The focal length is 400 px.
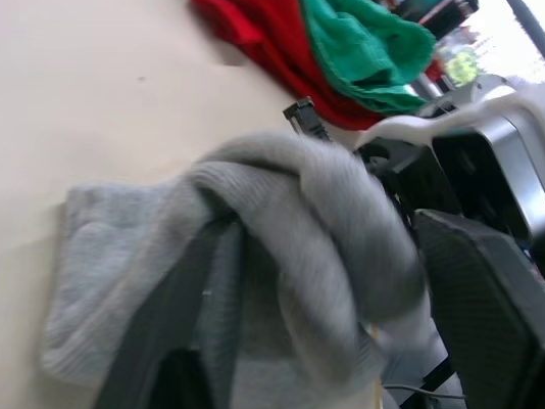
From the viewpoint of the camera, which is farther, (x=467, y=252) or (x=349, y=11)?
(x=349, y=11)

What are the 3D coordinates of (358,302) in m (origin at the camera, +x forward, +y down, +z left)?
(0.090, 0.022, -0.019)

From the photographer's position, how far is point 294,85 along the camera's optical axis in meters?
0.316

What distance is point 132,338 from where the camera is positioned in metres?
0.063

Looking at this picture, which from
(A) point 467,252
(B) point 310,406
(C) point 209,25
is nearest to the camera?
(A) point 467,252

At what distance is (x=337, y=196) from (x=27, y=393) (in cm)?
8.4

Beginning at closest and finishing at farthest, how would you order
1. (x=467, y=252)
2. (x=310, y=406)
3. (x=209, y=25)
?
(x=467, y=252) < (x=310, y=406) < (x=209, y=25)

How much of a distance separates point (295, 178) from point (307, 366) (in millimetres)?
44

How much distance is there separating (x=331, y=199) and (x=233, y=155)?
0.026m

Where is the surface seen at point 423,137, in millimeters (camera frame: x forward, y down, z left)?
(154, -26, -59)

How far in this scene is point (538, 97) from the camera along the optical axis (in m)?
0.121

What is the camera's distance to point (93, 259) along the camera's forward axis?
11.9cm

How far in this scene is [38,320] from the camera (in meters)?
0.103

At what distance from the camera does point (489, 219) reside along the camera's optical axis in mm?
134

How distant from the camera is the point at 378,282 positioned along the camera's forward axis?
88mm

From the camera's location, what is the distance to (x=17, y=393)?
0.094 m

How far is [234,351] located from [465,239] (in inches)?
1.88

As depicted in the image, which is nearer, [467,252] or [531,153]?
[467,252]

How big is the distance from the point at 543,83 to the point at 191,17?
205 millimetres

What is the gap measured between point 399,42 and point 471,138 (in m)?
0.273

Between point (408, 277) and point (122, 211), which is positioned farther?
point (122, 211)

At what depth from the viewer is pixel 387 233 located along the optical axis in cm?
8.8

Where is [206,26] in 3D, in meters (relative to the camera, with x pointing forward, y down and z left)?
(0.262, -0.117, 0.043)
